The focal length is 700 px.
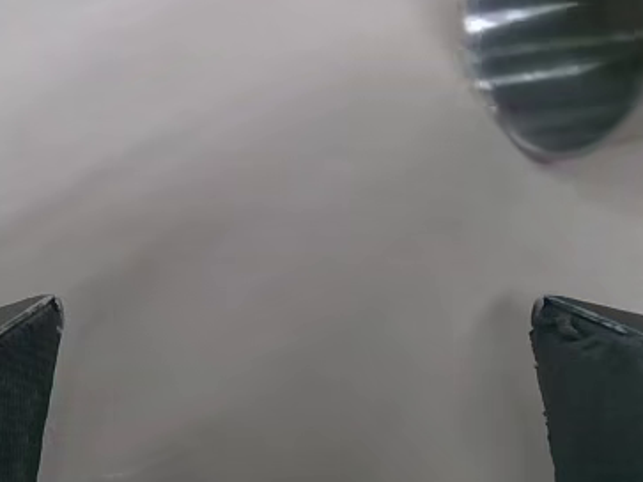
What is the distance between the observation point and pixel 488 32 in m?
0.158

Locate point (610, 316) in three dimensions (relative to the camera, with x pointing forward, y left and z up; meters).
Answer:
(0.090, -0.035, -0.009)

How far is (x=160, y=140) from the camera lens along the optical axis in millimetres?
148

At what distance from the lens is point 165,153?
14.6cm

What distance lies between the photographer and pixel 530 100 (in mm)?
148

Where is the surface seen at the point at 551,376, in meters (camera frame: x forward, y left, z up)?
(0.096, -0.030, -0.018)

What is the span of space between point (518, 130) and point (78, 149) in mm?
92

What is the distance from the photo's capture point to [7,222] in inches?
5.27

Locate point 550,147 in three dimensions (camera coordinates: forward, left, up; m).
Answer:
(0.140, -0.043, 0.018)

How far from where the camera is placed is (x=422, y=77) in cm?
15.7

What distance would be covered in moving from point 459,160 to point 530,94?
22 mm

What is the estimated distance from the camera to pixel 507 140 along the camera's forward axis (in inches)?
5.70

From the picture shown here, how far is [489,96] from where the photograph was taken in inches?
6.00

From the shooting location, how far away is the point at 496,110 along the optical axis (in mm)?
150
